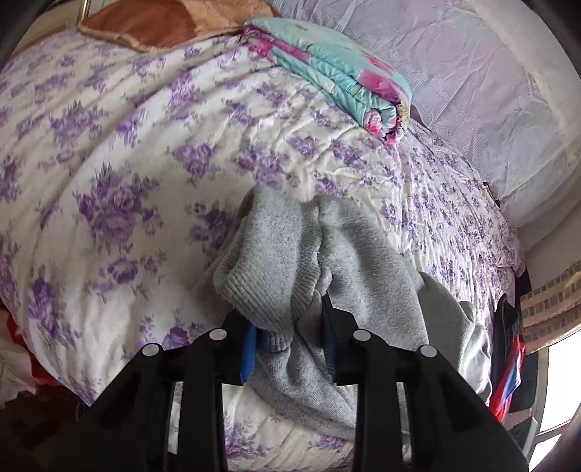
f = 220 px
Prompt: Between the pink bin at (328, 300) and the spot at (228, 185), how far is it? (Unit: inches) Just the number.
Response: No pink bin in this image.

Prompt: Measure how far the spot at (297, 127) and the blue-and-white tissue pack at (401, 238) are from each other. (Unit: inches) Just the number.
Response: No blue-and-white tissue pack in this image.

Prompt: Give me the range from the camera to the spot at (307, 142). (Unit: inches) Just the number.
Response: 11.4

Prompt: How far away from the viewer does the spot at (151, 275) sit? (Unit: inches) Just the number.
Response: 4.9

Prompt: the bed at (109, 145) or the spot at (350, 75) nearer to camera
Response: bed at (109, 145)

